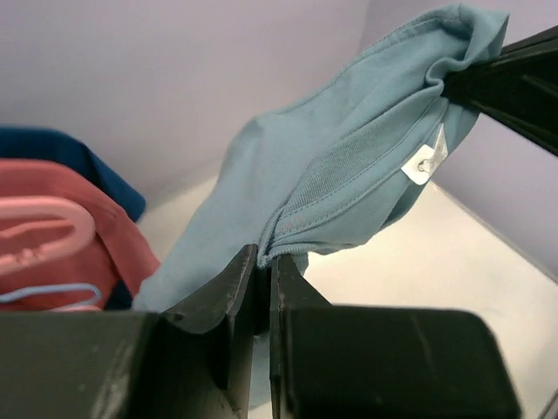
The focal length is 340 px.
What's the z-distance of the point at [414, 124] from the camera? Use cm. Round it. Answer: approximately 18 cm
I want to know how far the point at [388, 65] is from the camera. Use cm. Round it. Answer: approximately 19 cm
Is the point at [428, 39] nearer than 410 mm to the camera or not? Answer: yes
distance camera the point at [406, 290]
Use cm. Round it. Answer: approximately 63 cm
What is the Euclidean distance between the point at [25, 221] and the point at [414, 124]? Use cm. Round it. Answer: approximately 33 cm
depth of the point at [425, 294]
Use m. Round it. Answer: approximately 0.62 m
